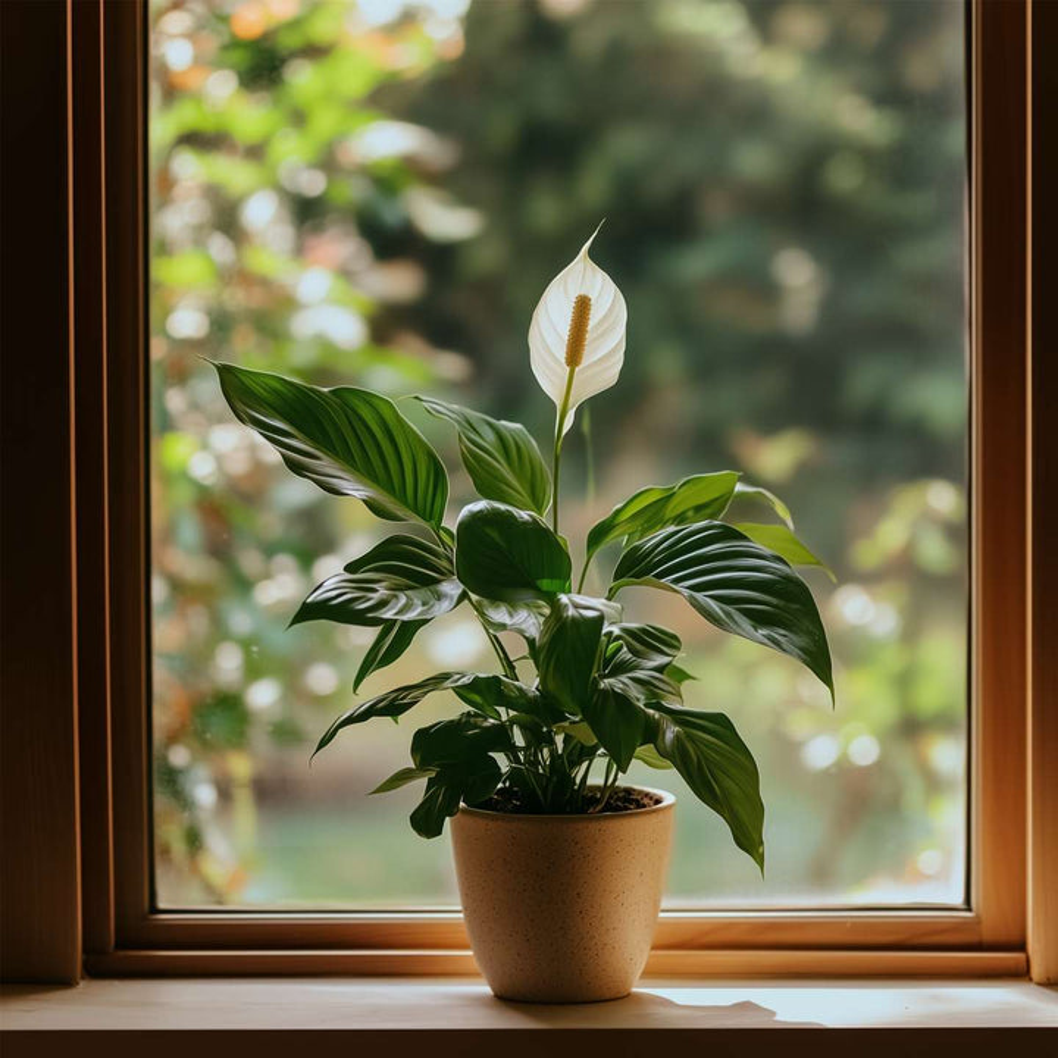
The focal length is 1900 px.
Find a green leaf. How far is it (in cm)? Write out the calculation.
Pixel: (343, 443)
Edges: (216, 369), (445, 501)
Size in pixels = √((445 − 216)² + (501 − 369)²) = 264 px
Physical size ≈ 16.7 cm
Depth = focal length × physical size / size in pixels = 1900 × 16.7 / 264 = 120.2 cm
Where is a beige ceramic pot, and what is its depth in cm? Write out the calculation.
Pixel: (563, 897)
Edges: (466, 920), (666, 870)
Size in pixels = √((666 − 466)² + (920 − 870)²) = 206 px
Physical size ≈ 13.2 cm
Depth = focal length × physical size / size in pixels = 1900 × 13.2 / 206 = 121.7 cm
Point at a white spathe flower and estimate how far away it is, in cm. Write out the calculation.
Pixel: (578, 335)
Edges: (563, 432), (600, 225)
Size in pixels = √((600 − 563)² + (432 − 225)²) = 210 px
Physical size ≈ 13.8 cm
Depth = focal length × physical size / size in pixels = 1900 × 13.8 / 210 = 124.9 cm
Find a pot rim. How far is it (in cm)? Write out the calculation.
Pixel: (576, 816)
Edges: (460, 814), (675, 803)
Size in pixels = √((675 − 460)² + (814 − 803)²) = 215 px
Physical size ≈ 14.3 cm
Depth = focal length × physical size / size in pixels = 1900 × 14.3 / 215 = 126.4 cm
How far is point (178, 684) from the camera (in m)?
1.377
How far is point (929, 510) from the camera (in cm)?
138.3
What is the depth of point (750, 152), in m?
1.381
